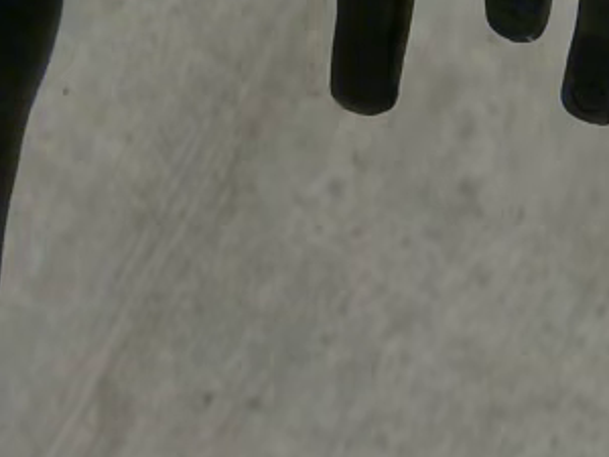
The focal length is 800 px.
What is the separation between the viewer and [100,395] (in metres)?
0.681

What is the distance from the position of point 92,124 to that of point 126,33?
3.24 inches

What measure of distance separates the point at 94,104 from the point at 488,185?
339 millimetres

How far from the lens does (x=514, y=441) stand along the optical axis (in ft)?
1.982

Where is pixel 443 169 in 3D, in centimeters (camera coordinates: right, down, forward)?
(11.1, -4.6, 63.9)

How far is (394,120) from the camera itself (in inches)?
25.66

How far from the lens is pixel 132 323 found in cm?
68.1

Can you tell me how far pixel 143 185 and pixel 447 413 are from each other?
315 millimetres

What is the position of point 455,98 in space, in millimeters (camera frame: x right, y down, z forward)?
(121, -102, 643)

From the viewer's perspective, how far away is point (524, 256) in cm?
61.8

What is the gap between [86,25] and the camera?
71.7 centimetres

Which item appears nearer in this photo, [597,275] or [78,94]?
[597,275]

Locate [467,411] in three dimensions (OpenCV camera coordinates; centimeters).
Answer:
(12.9, 14.4, 61.4)

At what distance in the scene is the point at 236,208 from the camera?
2.205ft

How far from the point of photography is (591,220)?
610 mm

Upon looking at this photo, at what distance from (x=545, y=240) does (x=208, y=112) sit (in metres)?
0.295

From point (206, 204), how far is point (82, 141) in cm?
12.3

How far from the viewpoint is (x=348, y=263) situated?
0.647 meters

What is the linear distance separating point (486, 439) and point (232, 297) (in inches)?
9.27
